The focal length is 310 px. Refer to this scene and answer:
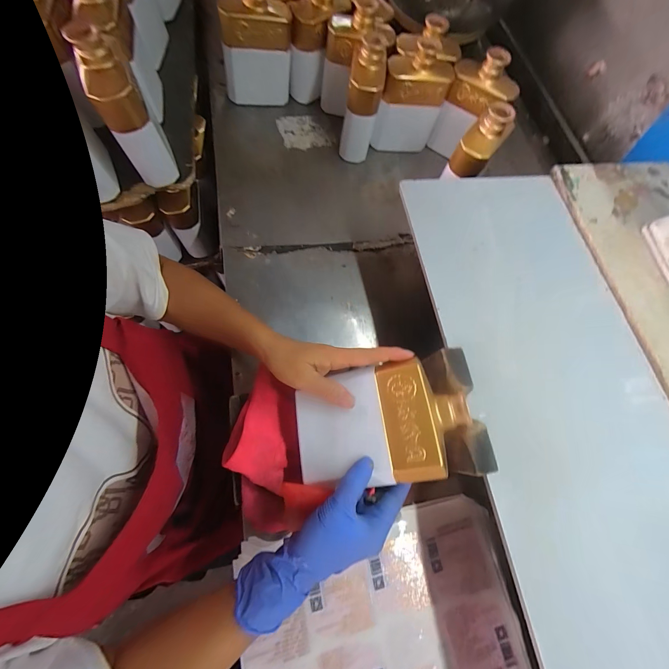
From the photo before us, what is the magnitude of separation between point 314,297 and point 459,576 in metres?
0.404

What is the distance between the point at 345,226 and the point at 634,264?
1.328 feet

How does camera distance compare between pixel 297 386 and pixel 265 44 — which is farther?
pixel 265 44

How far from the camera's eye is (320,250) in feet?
1.706

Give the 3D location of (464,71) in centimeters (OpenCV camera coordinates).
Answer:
(20.9, -42.2, 50.1)

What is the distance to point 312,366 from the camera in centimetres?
31.5

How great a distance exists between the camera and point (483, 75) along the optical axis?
496 mm

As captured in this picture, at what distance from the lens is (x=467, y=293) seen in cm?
50.0

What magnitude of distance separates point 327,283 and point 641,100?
0.595 m

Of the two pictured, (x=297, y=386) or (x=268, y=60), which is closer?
(x=297, y=386)

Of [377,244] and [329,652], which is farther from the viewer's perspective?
[377,244]

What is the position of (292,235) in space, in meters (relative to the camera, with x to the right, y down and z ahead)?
(-0.070, -0.166, 0.521)

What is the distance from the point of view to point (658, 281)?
1.306 ft

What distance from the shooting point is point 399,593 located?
0.359 m

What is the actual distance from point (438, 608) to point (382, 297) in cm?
41.9

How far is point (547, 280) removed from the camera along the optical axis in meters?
0.438

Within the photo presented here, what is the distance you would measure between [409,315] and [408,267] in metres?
0.081

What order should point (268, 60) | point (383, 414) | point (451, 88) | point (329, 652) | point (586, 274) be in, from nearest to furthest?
point (383, 414) < point (329, 652) < point (586, 274) < point (451, 88) < point (268, 60)

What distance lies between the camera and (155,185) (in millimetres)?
498

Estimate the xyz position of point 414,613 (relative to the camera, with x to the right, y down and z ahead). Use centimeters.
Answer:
(9.1, 31.8, 35.4)

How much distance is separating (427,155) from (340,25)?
26.0 centimetres

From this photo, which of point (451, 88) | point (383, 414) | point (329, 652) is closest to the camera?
point (383, 414)

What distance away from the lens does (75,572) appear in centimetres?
23.3
